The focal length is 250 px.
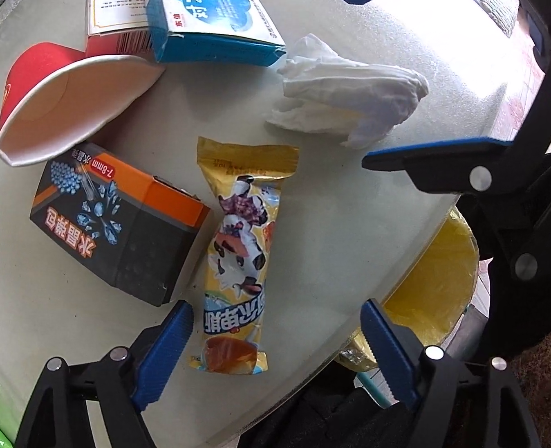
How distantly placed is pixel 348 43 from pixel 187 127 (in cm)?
10.9

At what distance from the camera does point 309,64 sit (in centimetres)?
8.6

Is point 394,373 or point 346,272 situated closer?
point 394,373

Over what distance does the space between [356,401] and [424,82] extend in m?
0.38

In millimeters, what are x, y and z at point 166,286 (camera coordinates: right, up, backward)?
(-46, -26, -96)

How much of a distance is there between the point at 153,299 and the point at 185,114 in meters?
0.09

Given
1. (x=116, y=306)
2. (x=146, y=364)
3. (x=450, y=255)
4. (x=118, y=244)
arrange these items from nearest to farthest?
(x=146, y=364) < (x=118, y=244) < (x=116, y=306) < (x=450, y=255)

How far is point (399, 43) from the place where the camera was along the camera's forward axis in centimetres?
12.4

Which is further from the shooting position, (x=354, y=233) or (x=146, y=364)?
(x=354, y=233)

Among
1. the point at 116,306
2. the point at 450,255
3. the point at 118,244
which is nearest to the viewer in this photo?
the point at 118,244

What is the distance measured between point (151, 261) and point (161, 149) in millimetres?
58

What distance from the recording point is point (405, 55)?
4.88 inches

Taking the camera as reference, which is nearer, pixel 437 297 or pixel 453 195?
pixel 453 195

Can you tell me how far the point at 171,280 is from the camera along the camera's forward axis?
0.10 meters

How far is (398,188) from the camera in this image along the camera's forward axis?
12.3 cm

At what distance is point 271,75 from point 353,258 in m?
0.10

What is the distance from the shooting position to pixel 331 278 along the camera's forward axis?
4.76 inches

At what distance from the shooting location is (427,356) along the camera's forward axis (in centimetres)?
6.3

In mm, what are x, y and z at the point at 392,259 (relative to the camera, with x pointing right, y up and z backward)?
(62, -18, -123)

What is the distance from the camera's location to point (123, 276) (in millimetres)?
90

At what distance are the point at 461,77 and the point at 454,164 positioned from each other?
14.7cm

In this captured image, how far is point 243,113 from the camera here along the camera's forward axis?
118 mm

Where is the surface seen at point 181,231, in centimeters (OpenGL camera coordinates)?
(-3.6, -0.3, -9.3)
